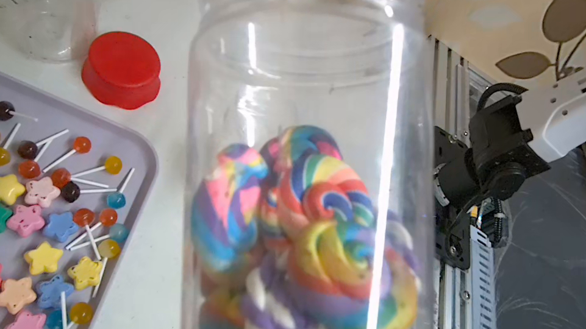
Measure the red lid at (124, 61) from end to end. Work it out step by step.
True size: about 7.1 cm
Edges: (114, 105), (131, 33)
Apparent size = sqrt((131 - 114)^2 + (105 - 33)^2) = 74 px
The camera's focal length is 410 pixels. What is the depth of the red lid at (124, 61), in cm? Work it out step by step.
Distance = focal length * true size / apparent size = 410 * 7.1 / 74 = 39.3 cm
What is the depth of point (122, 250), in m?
0.333
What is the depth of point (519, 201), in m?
0.637
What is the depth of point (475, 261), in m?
0.529
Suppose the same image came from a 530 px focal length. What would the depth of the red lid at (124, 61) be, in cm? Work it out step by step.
Distance = focal length * true size / apparent size = 530 * 7.1 / 74 = 50.9 cm
